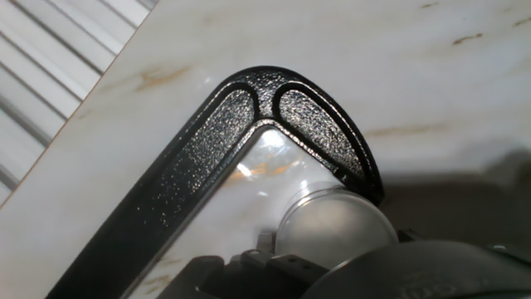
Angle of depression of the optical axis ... 84°
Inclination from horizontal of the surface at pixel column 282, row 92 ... 4°
